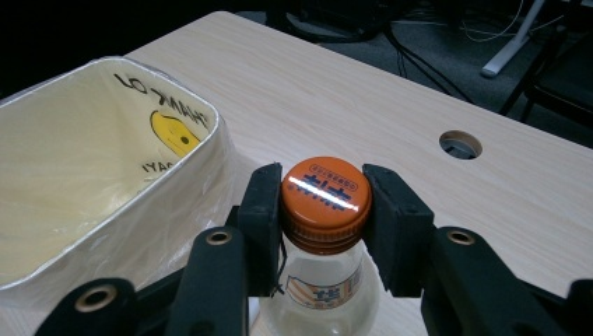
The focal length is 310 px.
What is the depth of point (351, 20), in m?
1.697
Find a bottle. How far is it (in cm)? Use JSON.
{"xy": [323, 220], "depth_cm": 8.1}
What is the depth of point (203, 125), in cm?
24.0
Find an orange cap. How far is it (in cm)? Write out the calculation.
Pixel: (326, 188)
Endpoints: (325, 157), (325, 254)
Span in the image = 254 - 157 = 97 px
Physical span ~ 3.0 cm
Distance from the camera = focal length * physical span / span in the image = 310 * 3.0 / 97 = 9.6 cm
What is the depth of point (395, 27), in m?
1.794
